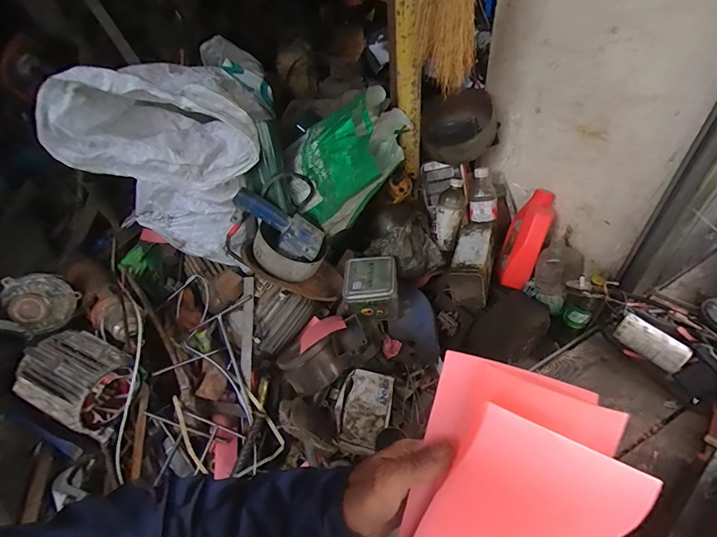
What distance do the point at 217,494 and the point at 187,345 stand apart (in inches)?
24.68

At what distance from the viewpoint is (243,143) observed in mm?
773

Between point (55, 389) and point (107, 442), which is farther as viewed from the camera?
point (107, 442)

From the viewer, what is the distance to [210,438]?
820mm

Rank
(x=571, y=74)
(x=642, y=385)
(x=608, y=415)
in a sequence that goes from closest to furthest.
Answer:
(x=608, y=415)
(x=642, y=385)
(x=571, y=74)

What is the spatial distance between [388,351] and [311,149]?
0.48 metres

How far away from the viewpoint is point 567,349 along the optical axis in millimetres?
512

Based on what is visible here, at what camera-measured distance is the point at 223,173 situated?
811mm

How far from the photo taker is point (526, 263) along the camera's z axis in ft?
2.88

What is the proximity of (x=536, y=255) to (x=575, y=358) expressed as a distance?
16.33 inches

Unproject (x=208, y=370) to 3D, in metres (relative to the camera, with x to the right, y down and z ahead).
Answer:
(-0.343, 0.233, 0.872)

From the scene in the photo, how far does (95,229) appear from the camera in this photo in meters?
1.64

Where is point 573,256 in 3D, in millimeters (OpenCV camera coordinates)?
(476, -26, 846)

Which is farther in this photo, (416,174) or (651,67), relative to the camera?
(416,174)

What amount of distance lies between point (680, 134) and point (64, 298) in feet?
4.39

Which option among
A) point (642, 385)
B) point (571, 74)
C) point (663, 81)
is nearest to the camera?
point (642, 385)

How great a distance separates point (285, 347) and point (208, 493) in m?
0.56

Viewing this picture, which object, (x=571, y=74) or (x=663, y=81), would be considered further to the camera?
(x=571, y=74)

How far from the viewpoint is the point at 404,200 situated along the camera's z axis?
966 millimetres

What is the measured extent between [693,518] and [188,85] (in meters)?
0.97

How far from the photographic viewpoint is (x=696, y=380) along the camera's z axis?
45.4 cm

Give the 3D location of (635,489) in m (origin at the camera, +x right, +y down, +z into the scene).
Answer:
(0.181, 0.145, 0.250)

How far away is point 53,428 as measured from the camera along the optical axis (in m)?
0.85
